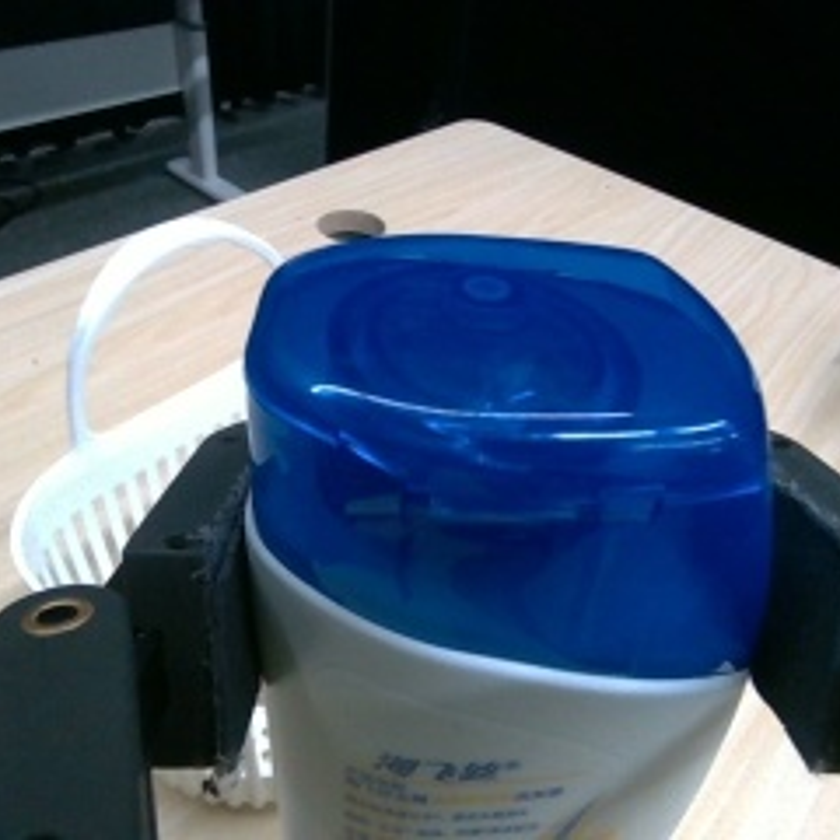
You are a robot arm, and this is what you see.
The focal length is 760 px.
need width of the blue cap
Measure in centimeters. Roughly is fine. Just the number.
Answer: 5
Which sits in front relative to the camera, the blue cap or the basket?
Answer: blue cap
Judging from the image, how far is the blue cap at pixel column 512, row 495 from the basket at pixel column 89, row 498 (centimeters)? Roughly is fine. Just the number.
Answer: 20
